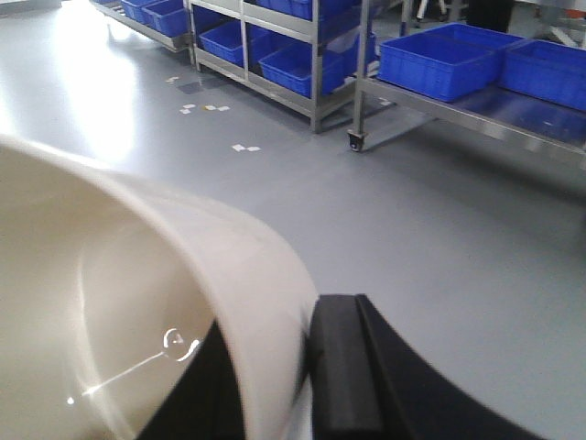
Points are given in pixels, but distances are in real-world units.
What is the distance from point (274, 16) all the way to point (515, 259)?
5.368 ft

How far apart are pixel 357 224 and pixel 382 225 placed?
3.75 inches

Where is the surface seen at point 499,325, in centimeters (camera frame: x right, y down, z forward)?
(61.4, 36.3, 136.0)

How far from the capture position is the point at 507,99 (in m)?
1.861

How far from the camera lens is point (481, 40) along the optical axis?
6.946ft

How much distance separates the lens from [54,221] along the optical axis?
0.573 feet

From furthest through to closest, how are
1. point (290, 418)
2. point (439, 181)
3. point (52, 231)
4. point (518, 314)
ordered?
1. point (439, 181)
2. point (518, 314)
3. point (52, 231)
4. point (290, 418)

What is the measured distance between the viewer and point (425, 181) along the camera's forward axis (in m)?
2.036

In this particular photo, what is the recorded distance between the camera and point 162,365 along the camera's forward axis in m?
0.179

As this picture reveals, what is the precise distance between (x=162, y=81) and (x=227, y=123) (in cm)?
84.1

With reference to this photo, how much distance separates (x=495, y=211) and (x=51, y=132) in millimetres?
2244

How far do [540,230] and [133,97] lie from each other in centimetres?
236.6

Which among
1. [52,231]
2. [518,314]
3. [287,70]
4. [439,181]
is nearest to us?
[52,231]

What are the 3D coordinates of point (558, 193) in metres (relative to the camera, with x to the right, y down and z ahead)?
(1.121, -0.043, 1.929)

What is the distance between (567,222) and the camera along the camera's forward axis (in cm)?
177.0

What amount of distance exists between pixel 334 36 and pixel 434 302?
142.5cm

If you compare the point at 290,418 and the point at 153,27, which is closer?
the point at 290,418

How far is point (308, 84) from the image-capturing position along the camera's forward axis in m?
2.372

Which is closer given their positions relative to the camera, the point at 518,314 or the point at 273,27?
the point at 518,314

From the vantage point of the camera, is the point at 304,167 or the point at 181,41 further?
the point at 181,41

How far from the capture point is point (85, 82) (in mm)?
3088

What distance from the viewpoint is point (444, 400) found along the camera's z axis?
7.4 cm

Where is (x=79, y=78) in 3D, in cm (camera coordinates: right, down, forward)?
(-147.4, -86.8, 315.5)
